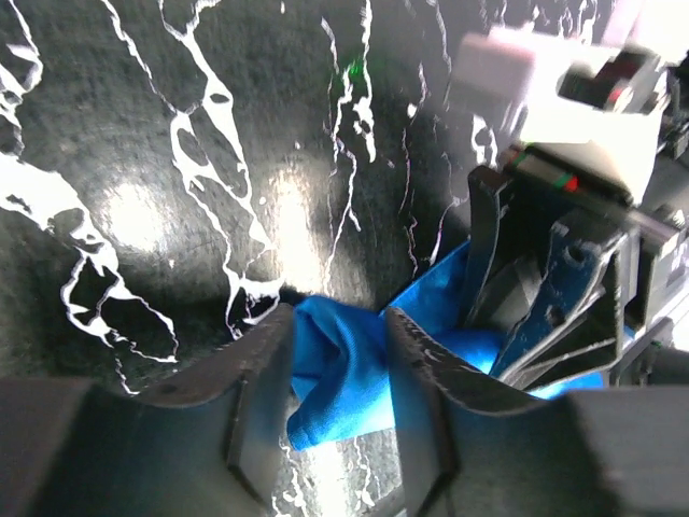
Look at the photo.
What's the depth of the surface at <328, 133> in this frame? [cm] 17.2
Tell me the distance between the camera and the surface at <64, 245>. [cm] 11.8
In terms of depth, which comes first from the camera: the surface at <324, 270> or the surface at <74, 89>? surface at <74, 89>
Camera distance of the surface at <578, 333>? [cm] 19.2
